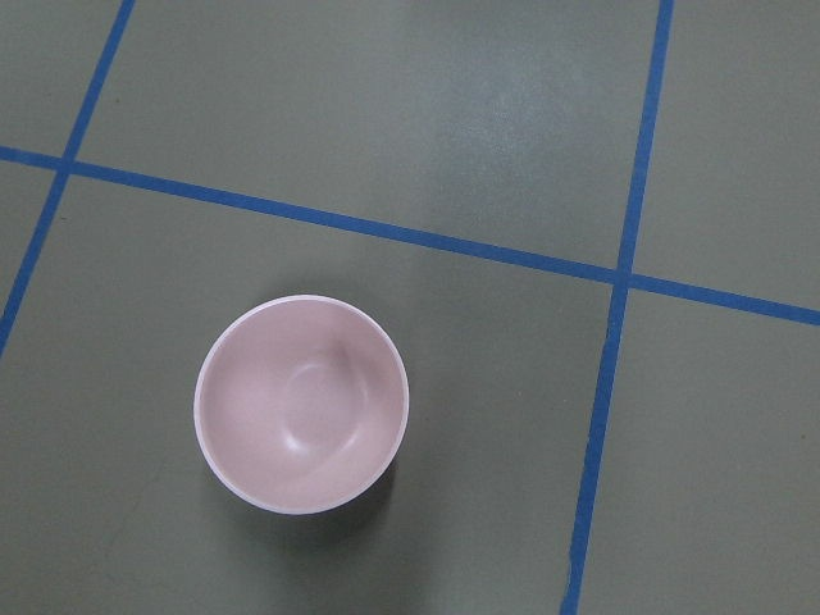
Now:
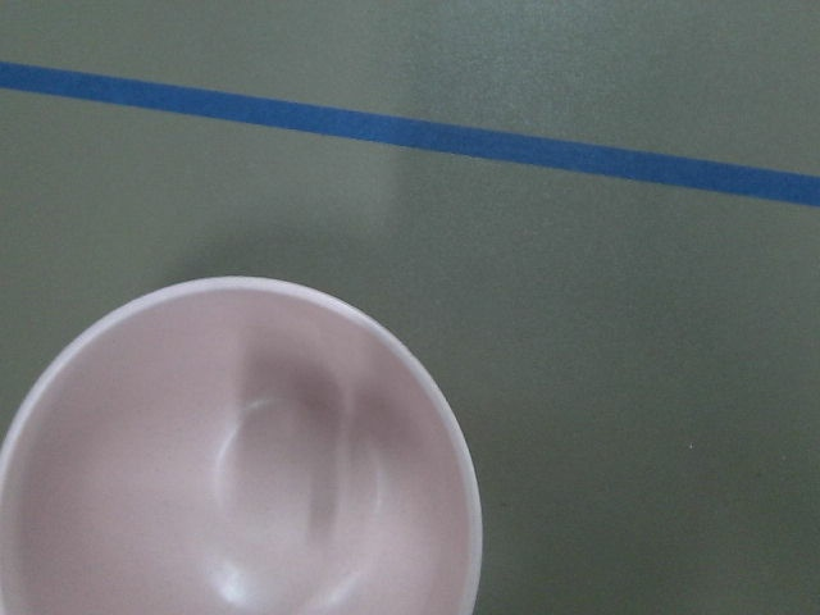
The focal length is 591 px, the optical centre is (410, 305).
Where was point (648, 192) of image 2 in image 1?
[506, 267]
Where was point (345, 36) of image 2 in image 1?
[358, 180]
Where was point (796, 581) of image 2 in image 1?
[569, 460]
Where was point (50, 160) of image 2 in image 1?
[200, 234]
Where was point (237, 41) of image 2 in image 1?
[303, 179]
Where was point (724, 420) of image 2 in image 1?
[537, 381]
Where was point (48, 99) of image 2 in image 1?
[200, 202]
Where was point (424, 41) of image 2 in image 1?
[399, 185]
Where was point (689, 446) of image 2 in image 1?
[520, 393]
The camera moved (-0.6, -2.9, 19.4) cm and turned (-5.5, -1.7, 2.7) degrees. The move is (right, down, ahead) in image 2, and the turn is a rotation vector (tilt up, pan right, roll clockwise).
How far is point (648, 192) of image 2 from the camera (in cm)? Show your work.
Same point in image 1: (506, 267)
Lens distortion: small
Corrected for the turn = (506, 267) rotated by (5.5, 1.7, -2.7) degrees = (522, 204)
Parallax in x = 522 − 648 = -126 px
Pixels from centre = 522 − 410 = 112 px
Depth = (focal length × move right − pixels from centre × move ahead) / parallax = (591 × (-0.6) − 112 × 19.4) / (-126) = (-354.6 − 2172.8) / (-126) = -2527.4 / (-126) = 20.1 cm
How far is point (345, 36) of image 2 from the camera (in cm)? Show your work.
Same point in image 1: (358, 180)
Lens distortion: small
Corrected for the turn = (358, 180) rotated by (5.5, 1.7, -2.7) degrees = (367, 122)
Parallax in y = 122 − 36 = 86 px
Pixels from centre = 122 − 305 = -183 px
Depth = (focal length × move down − pixels from centre × move ahead) / parallax = (591 × (-2.9) − (-183) × 19.4) / 86 = (-1713.9 − (-3550.2)) / 86 = 1836.3 / 86 = 21.4 cm
